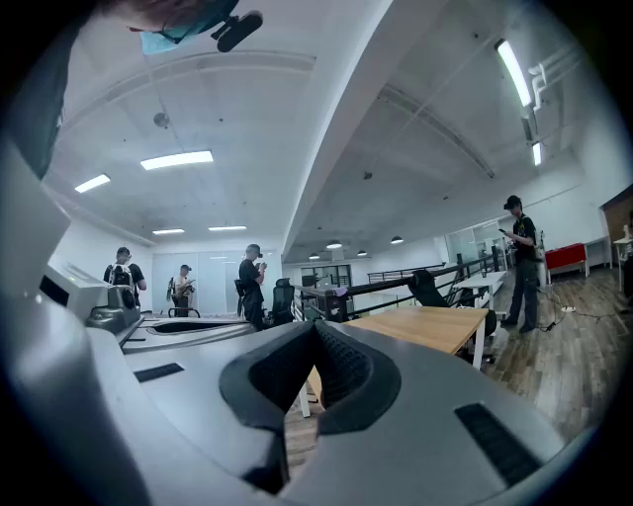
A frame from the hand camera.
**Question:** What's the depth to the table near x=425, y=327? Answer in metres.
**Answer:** The camera is 0.74 m from the table near x=425, y=327.

